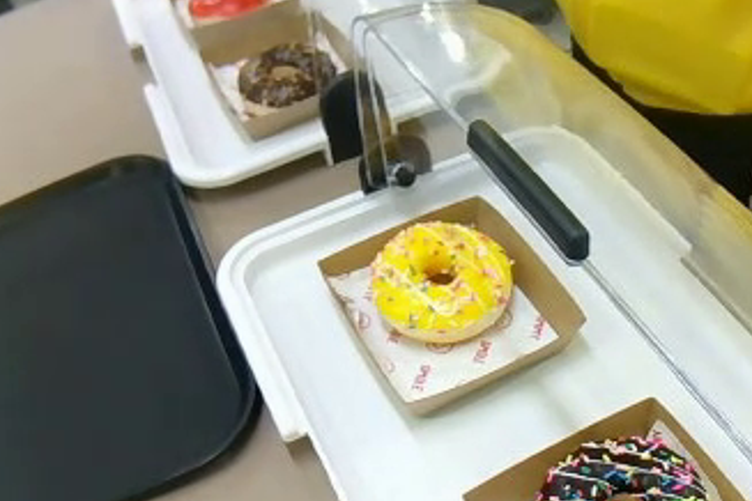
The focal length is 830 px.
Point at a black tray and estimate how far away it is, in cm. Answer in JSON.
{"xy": [77, 371], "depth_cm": 55.2}
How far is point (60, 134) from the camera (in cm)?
75.5
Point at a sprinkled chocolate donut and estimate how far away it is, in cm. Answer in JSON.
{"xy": [286, 74], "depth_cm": 73.9}
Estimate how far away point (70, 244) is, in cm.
64.5
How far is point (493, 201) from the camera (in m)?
0.64
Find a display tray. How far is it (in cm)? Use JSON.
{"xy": [403, 469], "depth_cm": 48.5}
